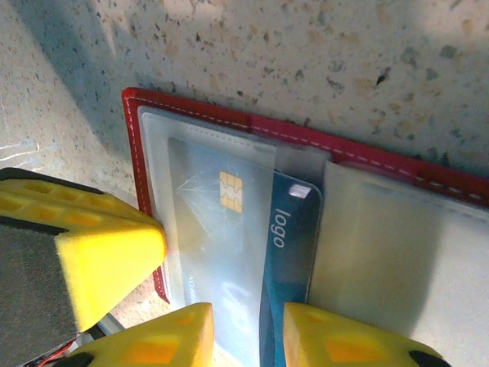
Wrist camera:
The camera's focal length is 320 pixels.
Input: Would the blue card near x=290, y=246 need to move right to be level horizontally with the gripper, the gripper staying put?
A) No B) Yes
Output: A) No
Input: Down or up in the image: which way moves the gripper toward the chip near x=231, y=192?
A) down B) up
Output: B) up
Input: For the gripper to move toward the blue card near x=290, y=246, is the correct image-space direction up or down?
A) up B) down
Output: A) up
